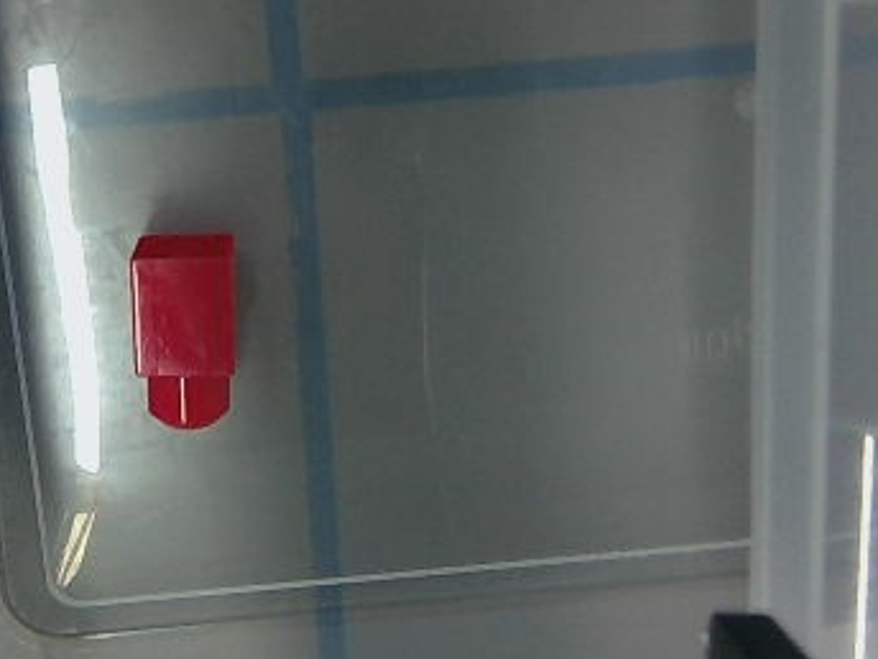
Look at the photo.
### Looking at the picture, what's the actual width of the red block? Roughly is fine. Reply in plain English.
The red block is approximately 32 mm in width.

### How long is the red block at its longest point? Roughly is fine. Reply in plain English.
Lengthwise, the red block comes in at around 64 mm.

